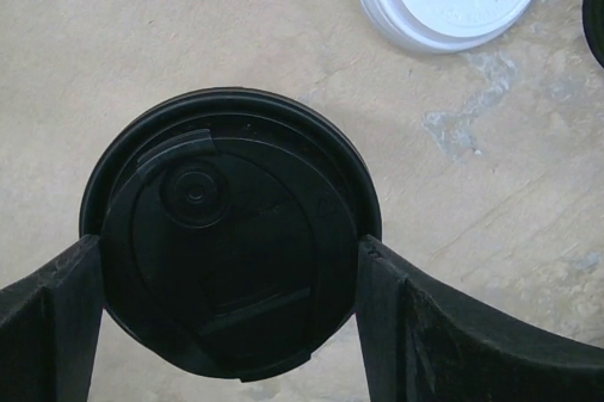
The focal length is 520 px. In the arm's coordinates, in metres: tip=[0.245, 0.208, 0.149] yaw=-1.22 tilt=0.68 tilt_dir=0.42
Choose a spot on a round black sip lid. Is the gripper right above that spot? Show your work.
Round black sip lid: pixel (230, 209)
Spot straight below the gripper: (229, 246)
Gap right in the picture ≈ 0.002 m
Gap up in the picture ≈ 0.013 m
Picture right, in the arm's axes = (cos(yaw), sin(yaw)) = (cos(-1.22), sin(-1.22)) = (0.344, -0.939)
Picture up, in the arm's axes = (-sin(yaw), cos(yaw)) = (0.939, 0.344)
Move = gap right × picture right + gap up × picture up = 0.002 × (0.344, -0.939) + 0.013 × (0.939, 0.344) = (0.013, 0.003) m
Target = tip + move = (0.245, 0.208) + (0.013, 0.003) = (0.258, 0.211) m
Length of the move = √(0.013² + 0.003²) = 0.013 m
Lined up (within 0.02 m)? 0.013 < 0.02, so yes
